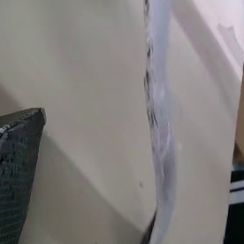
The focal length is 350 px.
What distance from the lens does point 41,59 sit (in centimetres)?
12.4

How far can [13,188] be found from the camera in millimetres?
79

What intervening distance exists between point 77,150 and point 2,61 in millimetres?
38

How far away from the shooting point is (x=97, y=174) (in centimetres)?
12.5

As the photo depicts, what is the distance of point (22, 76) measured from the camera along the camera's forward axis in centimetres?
11.5

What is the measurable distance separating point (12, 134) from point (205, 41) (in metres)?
0.259

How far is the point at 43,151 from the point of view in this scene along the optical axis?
0.362ft

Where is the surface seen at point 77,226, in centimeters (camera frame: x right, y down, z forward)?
(-1.3, 3.1, 10.8)

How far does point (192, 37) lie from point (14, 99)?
207 mm

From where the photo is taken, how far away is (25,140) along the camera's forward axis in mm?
85

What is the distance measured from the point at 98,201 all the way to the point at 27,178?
37 mm

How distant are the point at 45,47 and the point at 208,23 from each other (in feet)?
0.821

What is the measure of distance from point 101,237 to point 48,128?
0.127 ft

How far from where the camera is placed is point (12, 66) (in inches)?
4.43

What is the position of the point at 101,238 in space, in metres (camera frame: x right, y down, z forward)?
(-0.007, 0.037, 0.114)

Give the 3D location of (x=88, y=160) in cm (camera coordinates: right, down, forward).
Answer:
(-1.2, 1.3, 12.4)

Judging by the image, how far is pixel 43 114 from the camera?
4.13 inches

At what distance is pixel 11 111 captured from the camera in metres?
0.104
